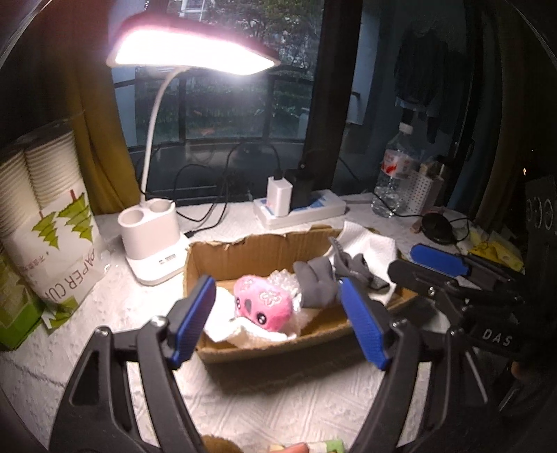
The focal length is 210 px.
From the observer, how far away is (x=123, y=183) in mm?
312

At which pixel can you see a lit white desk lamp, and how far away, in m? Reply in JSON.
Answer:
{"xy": [153, 237], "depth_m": 0.260}

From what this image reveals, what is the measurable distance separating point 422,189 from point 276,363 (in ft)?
1.663

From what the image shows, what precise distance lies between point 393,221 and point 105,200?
623 millimetres

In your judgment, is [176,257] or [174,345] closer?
[174,345]

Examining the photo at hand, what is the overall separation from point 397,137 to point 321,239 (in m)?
0.305

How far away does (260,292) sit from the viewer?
19.3 centimetres

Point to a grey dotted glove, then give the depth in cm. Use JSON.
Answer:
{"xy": [318, 278], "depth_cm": 23.4}

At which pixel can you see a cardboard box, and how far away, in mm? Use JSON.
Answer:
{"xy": [226, 259], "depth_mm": 248}

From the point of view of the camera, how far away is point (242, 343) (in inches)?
6.94

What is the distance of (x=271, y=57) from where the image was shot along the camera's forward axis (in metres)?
0.149

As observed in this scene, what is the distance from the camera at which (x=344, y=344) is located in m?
0.212

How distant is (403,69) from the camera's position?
1098mm

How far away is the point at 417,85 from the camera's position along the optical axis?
1.018 metres

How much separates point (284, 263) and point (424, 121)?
1821 mm

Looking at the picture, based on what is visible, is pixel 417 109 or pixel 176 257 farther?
pixel 417 109

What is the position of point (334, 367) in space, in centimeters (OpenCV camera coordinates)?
(6.3, 15.4, 18.8)

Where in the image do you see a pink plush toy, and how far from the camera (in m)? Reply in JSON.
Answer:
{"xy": [263, 301], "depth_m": 0.186}

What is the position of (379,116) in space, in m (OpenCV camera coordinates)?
(1.027, -1.078, 1.753)

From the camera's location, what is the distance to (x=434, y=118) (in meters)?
1.105

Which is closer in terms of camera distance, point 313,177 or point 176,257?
point 176,257
